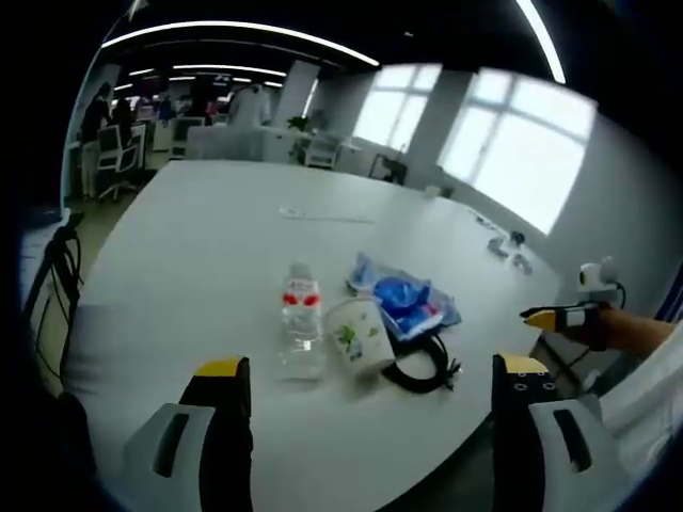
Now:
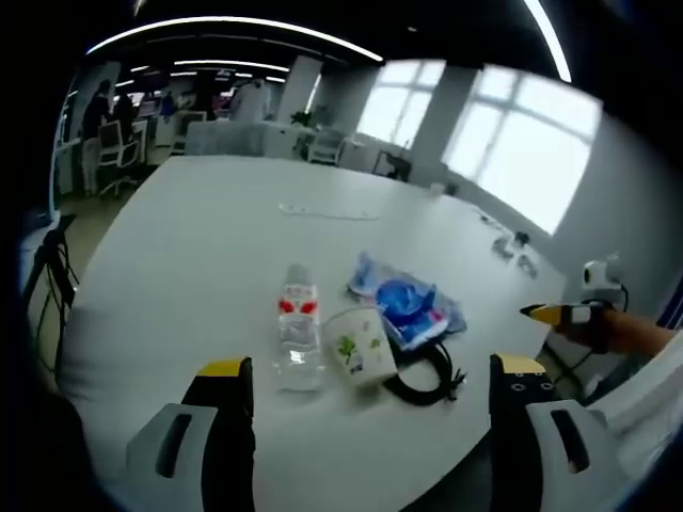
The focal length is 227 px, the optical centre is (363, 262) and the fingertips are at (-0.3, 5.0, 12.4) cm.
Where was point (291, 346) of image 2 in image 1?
[296, 335]
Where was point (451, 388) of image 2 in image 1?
[448, 377]
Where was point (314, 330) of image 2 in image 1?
[316, 320]
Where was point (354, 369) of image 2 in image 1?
[354, 356]
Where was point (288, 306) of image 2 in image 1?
[292, 299]
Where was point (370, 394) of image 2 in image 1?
[369, 382]
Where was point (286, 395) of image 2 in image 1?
[289, 384]
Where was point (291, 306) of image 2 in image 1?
[295, 299]
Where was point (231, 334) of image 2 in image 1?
[232, 330]
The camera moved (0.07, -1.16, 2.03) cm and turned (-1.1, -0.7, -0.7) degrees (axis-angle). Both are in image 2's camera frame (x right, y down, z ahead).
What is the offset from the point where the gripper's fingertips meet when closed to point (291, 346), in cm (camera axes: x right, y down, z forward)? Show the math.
Same point in image 1: (296, 335)
Lens distortion: too large to triangulate
Depth by eye ≈ 20.5 cm
Right of the camera ≈ -7.1 cm
Down from the camera ≈ 8.3 cm
Offset = (right, down, depth) − fingertips = (-7.1, 8.3, 20.5) − (-0.3, 5.0, 12.4) = (-6.8, 3.3, 8.1) cm
Would the fingertips close on that exact spot? no
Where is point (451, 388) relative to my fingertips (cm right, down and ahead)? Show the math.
Same point in image 1: (448, 377)
Lens distortion: too large to triangulate
Depth by eye ≈ 25.3 cm
Right of the camera ≈ 11.8 cm
Down from the camera ≈ 16.8 cm
Offset = (right, down, depth) − fingertips = (11.8, 16.8, 25.3) − (-0.3, 5.0, 12.4) = (12.1, 11.8, 12.9) cm
Would the fingertips close on that exact spot? no
